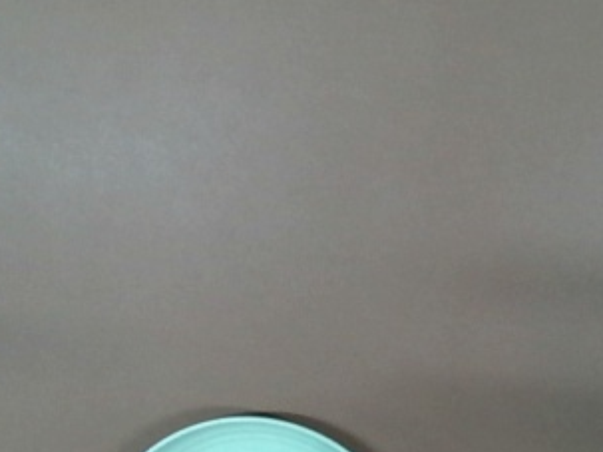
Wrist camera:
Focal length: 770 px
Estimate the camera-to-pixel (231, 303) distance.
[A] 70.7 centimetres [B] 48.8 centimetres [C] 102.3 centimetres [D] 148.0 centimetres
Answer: B
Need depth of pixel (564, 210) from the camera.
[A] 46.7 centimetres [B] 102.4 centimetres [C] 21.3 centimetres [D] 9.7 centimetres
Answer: A
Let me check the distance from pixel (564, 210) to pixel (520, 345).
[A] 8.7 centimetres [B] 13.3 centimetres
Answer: A
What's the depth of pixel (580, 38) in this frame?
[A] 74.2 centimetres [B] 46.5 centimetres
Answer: B
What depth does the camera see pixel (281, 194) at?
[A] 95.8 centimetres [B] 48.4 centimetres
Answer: B
